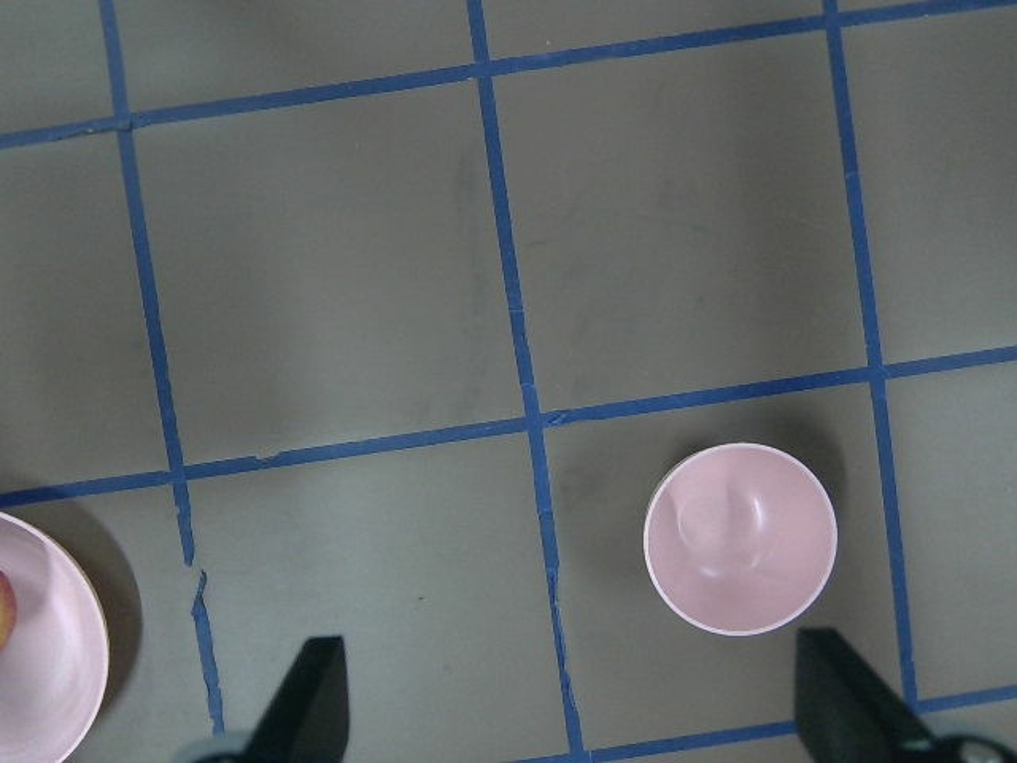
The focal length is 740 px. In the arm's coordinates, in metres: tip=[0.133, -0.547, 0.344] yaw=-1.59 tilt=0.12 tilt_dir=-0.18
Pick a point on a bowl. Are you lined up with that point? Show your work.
Bowl: at (739, 533)
Spot straight below the gripper: (525, 475)
Error right in the picture ~ 0.146 m
Error up in the picture ~ -0.041 m
Picture right, in the arm's axes = (cos(yaw), sin(yaw)) = (cos(-1.59), sin(-1.59)) = (-0.019, -1.000)
Picture up, in the arm's axes = (-sin(yaw), cos(yaw)) = (1.000, -0.019)
Move = error right * picture right + error up * picture up = 0.146 * (-0.019, -1.000) + (-0.041) * (1.000, -0.019) = (-0.044, -0.145) m
Goal = tip + move = (0.133, -0.547) + (-0.044, -0.145) = (0.089, -0.692) m
Length of the move = sqrt((-0.044)**2 + (-0.145)**2) = 0.152 m
Lined up (within 0.02 m)? 0.152 >= 0.02, so no
